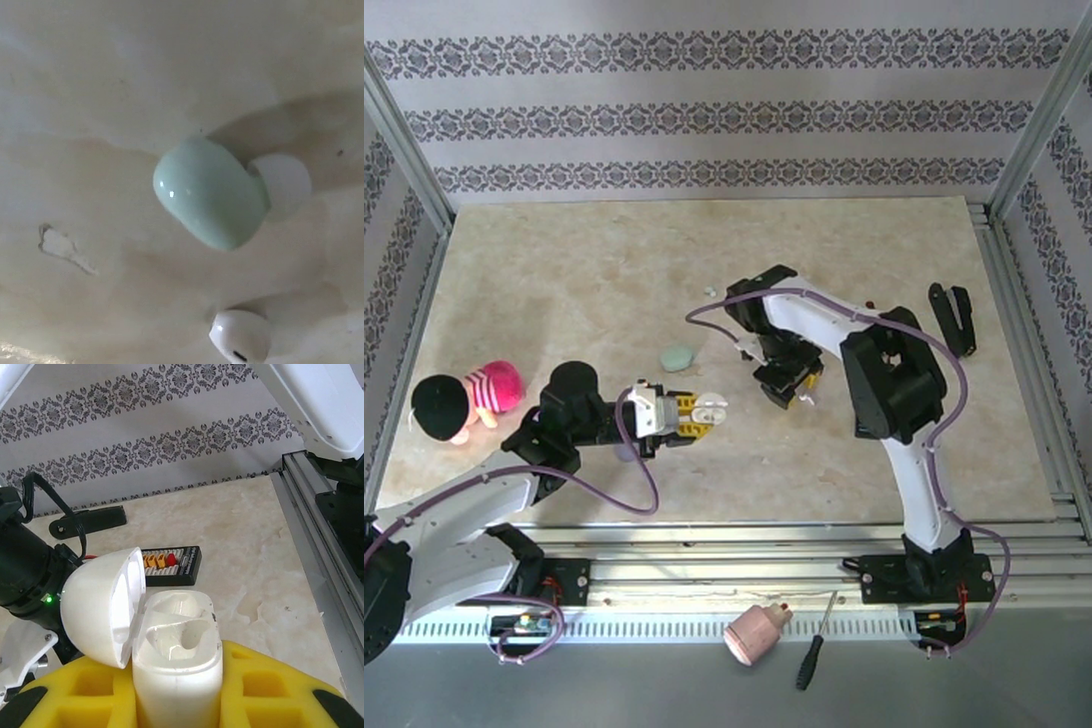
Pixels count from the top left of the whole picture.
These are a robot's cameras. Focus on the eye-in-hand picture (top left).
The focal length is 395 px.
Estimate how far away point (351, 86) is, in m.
0.065
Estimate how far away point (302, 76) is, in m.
0.063
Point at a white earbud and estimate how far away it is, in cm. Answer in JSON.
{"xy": [241, 340], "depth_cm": 10.1}
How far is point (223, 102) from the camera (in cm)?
6.5
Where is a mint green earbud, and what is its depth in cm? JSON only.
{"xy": [209, 192], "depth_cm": 6.2}
